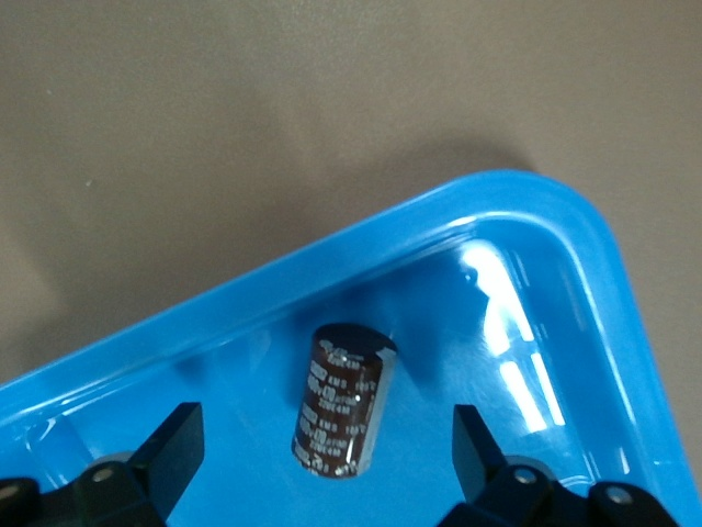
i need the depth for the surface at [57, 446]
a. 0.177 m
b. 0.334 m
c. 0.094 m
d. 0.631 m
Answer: a.
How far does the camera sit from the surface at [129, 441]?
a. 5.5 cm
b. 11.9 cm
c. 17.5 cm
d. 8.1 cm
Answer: c.
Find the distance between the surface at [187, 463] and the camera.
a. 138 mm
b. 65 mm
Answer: a.
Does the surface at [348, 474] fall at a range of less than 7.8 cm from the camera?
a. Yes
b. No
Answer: b.
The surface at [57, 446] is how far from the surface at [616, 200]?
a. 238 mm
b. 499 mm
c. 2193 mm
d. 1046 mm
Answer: a.
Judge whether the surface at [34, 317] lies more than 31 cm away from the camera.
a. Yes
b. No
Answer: b.
